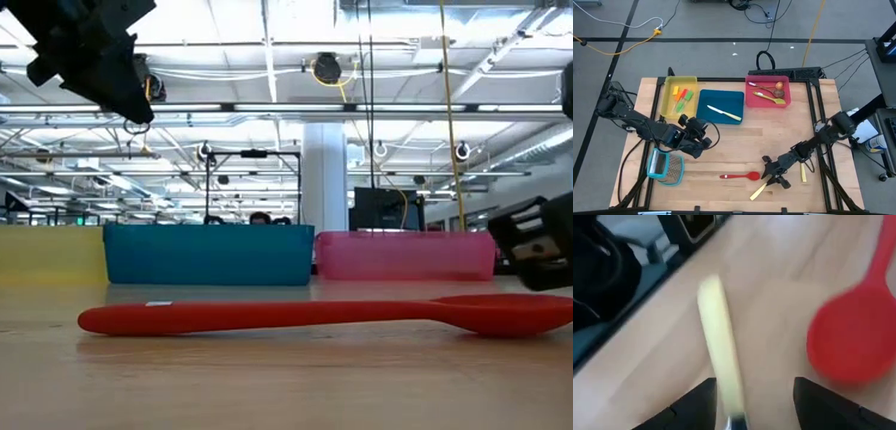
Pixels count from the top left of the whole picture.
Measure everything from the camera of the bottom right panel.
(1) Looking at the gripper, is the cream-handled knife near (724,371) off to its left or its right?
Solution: Left
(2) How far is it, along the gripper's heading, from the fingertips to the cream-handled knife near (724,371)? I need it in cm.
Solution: 2.9 centimeters
